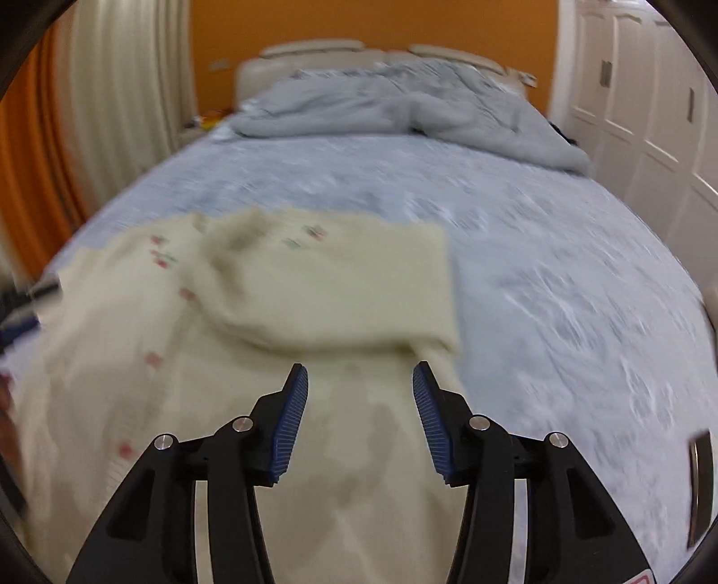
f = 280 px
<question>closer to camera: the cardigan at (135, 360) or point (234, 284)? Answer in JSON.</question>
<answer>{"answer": "cardigan at (135, 360)"}</answer>
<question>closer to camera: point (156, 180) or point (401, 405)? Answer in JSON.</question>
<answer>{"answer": "point (401, 405)"}</answer>
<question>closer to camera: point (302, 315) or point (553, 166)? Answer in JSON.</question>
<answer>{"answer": "point (302, 315)"}</answer>
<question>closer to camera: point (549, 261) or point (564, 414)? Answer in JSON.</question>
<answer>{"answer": "point (564, 414)"}</answer>
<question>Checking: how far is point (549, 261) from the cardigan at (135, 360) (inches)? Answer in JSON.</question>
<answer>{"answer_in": 19.6}</answer>
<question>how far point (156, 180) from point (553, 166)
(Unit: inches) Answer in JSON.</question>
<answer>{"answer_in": 50.7}</answer>
